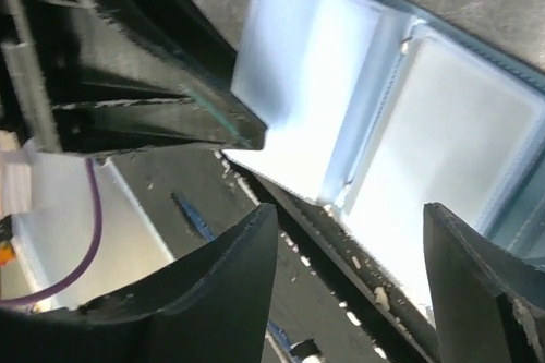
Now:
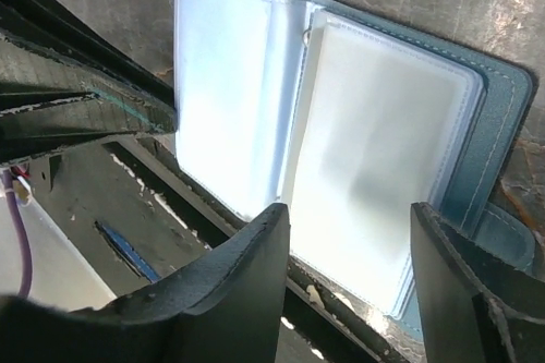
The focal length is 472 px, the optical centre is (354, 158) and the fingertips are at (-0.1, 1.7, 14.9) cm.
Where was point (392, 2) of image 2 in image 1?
[525, 42]
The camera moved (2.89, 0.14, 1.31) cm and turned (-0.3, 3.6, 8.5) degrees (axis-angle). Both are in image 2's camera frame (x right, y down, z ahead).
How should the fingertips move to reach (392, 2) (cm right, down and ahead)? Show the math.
Same point in image 1: (525, 42)
Lens distortion: small
Without the rotation = (525, 42) rotated by (0.3, -3.6, -8.5) degrees = (474, 20)
Shift in x = 474 − 392 = 82 px
Pixels from centre = 474 − 354 = 120 px
Depth = (focal length × move right − pixels from centre × move ahead) ÷ shift = (472 × 2.89 − 120 × 1.31) ÷ 82 = (1364.08 − 157.2) ÷ 82 = 1206.88 ÷ 82 = 14.7 cm
Right of the camera = (x − centre x) × depth ÷ focal length = (392 − 354) × 14.7 ÷ 472 = 1.2 cm
Down from the camera = (y − centre y) × depth ÷ focal length = (2 − 158) × 14.7 ÷ 472 = -4.9 cm
Offset = (right, down, depth) − fingertips = (1.2, -4.9, 14.7) − (-0.1, 1.7, 14.9) = (1.3, -6.6, -0.2) cm
Would closing now pinch that exact spot? no
